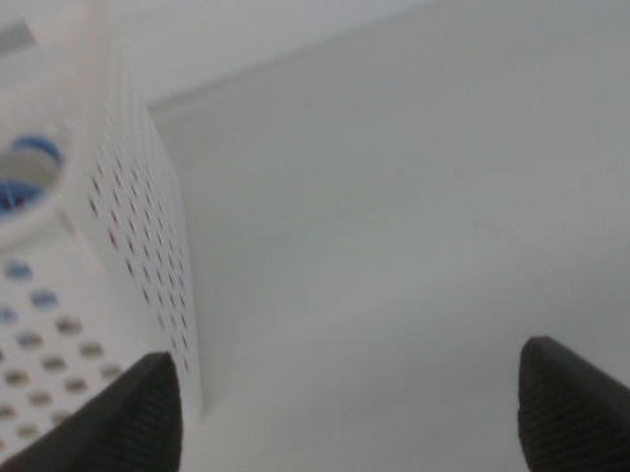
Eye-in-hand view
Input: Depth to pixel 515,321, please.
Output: Estimated at 0.278 m.
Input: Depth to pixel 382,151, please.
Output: Estimated at 0.428 m.
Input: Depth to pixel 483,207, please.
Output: Estimated at 0.348 m.
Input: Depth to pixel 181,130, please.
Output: Estimated at 0.560 m.
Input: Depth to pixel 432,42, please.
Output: Estimated at 0.544 m.
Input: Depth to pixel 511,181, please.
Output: Estimated at 0.359 m.
